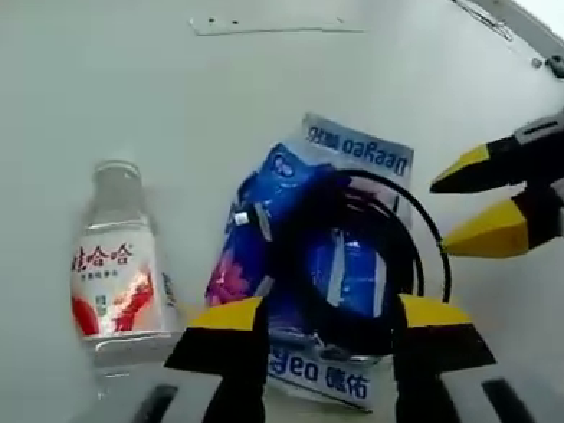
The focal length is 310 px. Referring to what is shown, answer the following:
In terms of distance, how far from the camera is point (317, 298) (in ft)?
0.50

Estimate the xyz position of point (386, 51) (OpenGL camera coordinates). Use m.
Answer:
(0.162, 0.255, -0.414)

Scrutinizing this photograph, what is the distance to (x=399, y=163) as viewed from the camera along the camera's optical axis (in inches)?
9.53

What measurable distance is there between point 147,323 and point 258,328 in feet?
0.17

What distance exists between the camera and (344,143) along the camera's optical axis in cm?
24.3

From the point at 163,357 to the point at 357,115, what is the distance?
281 millimetres

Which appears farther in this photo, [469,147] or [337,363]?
[469,147]

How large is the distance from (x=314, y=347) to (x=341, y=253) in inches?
2.50

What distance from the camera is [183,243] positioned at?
0.19m

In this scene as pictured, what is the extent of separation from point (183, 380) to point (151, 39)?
363 mm

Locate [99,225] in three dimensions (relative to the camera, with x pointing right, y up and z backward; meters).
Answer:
(-0.090, -0.010, -0.130)

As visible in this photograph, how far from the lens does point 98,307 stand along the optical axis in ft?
0.35

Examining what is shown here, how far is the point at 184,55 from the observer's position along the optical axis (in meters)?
0.29

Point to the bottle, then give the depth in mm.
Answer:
(120, 272), 119 mm

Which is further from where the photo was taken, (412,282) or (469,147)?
(469,147)

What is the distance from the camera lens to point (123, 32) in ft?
0.98

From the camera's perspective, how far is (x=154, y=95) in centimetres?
25.3

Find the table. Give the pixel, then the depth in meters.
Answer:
(150,85), 0.259 meters

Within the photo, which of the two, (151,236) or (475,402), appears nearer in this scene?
(475,402)
